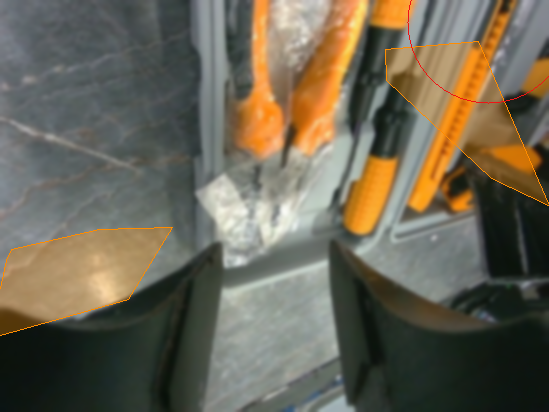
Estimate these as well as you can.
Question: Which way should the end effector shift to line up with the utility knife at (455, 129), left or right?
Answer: right

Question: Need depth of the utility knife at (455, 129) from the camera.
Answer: approx. 194 mm

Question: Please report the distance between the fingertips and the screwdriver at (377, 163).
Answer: approx. 74 mm

